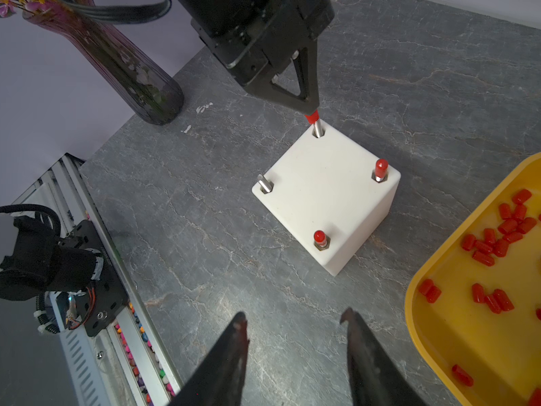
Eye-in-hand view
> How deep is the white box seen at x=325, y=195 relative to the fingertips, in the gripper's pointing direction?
Approximately 13.5 centimeters.
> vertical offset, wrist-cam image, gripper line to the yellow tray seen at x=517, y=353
Down by 14.3 centimeters.
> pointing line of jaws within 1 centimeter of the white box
No.
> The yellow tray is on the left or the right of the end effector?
Right.
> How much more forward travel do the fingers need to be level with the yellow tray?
Approximately 7.7 centimeters.
